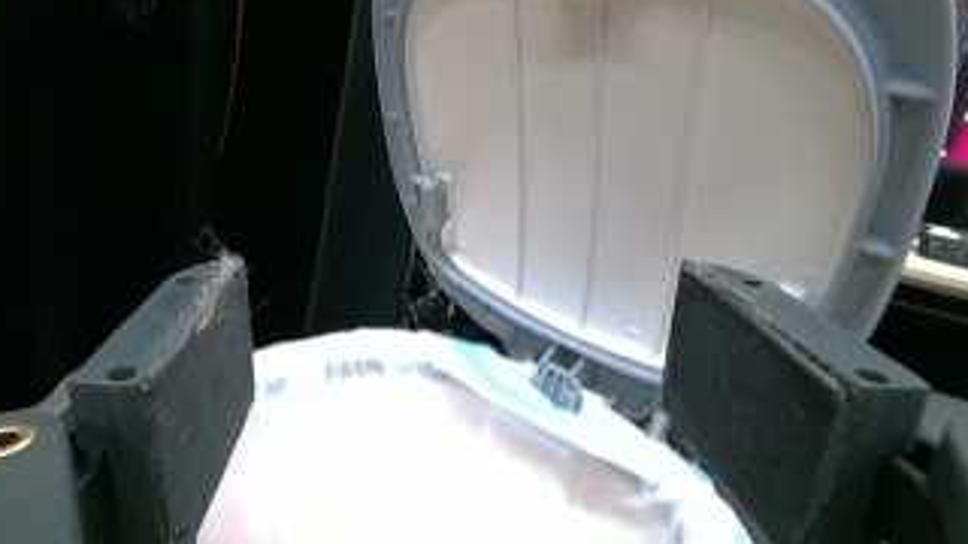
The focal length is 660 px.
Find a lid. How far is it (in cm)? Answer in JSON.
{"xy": [667, 83], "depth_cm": 20.5}
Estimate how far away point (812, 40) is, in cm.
16.9
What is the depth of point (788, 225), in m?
0.20
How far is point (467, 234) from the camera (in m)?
0.30
